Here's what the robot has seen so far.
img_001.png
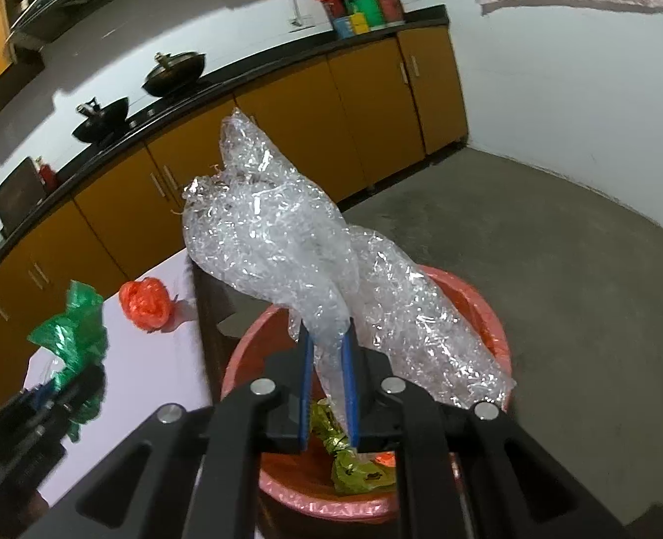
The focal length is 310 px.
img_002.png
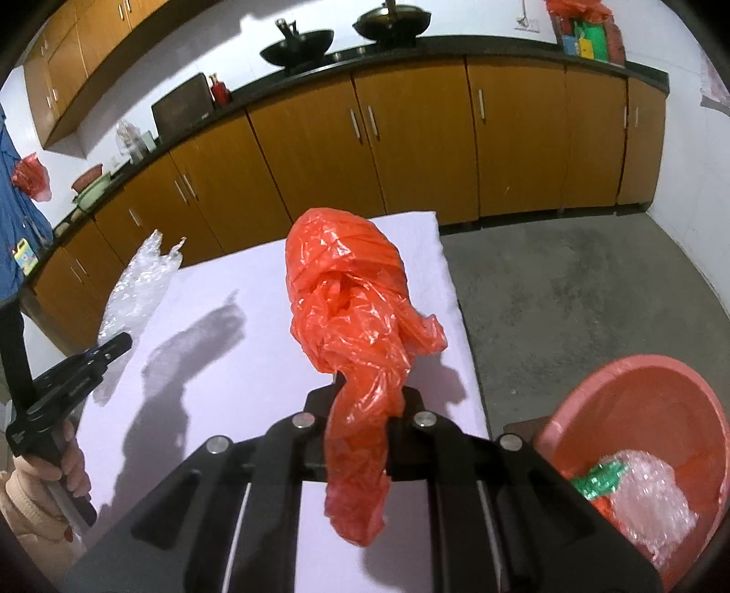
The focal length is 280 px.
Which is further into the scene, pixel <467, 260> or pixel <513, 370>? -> pixel <467, 260>
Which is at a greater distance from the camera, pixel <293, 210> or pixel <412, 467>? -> pixel <293, 210>
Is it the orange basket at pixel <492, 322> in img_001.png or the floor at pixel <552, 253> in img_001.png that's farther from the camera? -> the floor
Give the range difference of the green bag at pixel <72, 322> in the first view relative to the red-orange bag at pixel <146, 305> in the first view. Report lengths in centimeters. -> -21.0 cm
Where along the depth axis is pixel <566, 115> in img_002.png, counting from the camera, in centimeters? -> 66.9 cm
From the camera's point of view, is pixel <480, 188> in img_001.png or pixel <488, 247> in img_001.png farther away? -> pixel <480, 188> in img_001.png
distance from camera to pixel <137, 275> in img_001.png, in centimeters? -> 110.7 cm
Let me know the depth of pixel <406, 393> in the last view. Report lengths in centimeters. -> 9.6 cm
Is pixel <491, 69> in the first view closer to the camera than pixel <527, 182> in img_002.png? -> no
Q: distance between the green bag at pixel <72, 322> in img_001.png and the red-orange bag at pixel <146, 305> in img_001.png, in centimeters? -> 22.5 cm
